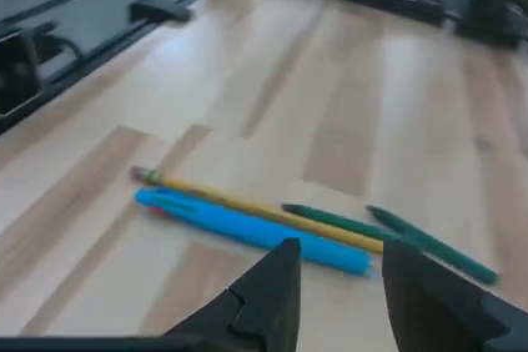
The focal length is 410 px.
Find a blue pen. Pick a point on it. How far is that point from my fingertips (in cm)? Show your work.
Where the fingertips would meet: pixel (343, 255), depth ≈ 10.9 cm
Blue pen: pixel (260, 232), depth ≈ 22.3 cm
Ahead = object depth - fingertip depth = 22.3 - 10.9 = 11.4 cm
Right of the fingertips ≈ -3.5 cm
Down from the fingertips ≈ 0.7 cm
Distance = √(ahead² + right² + down²) = √(11.4² + (-3.5)² + 0.7²) = 11.9 cm
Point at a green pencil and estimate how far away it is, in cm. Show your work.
Pixel: (454, 256)
Opposite edges: (367, 208), (495, 281)
Size in the image = √((495 - 367)² + (281 - 208)²) = 147 px
Physical size ≈ 8.7 cm
Distance = focal length · physical size / size in the image = 410 · 8.7 / 147 = 24.3 cm
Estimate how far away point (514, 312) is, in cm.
6.7
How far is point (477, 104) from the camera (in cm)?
41.6
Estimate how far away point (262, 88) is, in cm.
35.8
